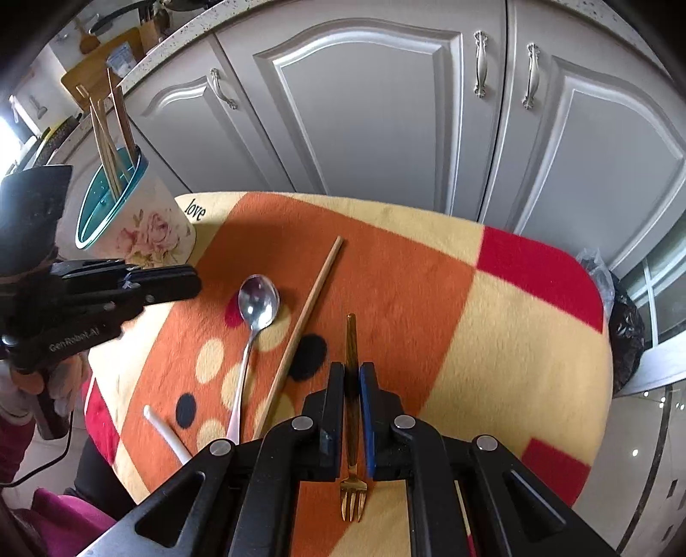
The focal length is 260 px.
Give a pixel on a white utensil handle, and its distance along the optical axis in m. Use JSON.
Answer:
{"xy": [165, 433], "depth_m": 0.182}

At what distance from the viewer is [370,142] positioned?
1.362 ft

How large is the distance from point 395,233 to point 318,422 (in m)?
0.17

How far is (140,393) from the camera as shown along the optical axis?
0.21m

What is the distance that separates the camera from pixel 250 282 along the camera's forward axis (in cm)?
20.0

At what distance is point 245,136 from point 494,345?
601 millimetres

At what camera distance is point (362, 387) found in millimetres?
102

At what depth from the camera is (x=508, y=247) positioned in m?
0.18

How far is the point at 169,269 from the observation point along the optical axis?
6.53 inches

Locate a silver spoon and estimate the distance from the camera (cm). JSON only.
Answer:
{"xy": [256, 309], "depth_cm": 20.0}

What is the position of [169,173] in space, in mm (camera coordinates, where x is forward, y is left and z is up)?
(654, 581, 434)

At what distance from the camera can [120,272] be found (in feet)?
0.47

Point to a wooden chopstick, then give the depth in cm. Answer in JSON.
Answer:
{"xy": [309, 309], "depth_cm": 19.8}

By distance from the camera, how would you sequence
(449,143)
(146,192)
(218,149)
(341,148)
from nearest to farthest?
(146,192) < (449,143) < (341,148) < (218,149)

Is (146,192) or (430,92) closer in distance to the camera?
(146,192)

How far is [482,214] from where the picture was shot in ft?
1.57

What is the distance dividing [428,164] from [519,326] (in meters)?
0.37

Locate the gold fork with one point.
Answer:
(352, 343)

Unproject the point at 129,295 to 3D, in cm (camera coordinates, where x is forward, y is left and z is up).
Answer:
(11.6, 12.6, 0.5)

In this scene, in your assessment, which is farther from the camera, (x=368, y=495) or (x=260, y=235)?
(x=260, y=235)

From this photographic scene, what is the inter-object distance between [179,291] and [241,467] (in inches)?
5.07

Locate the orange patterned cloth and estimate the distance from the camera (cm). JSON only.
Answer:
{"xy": [386, 274], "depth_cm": 19.9}
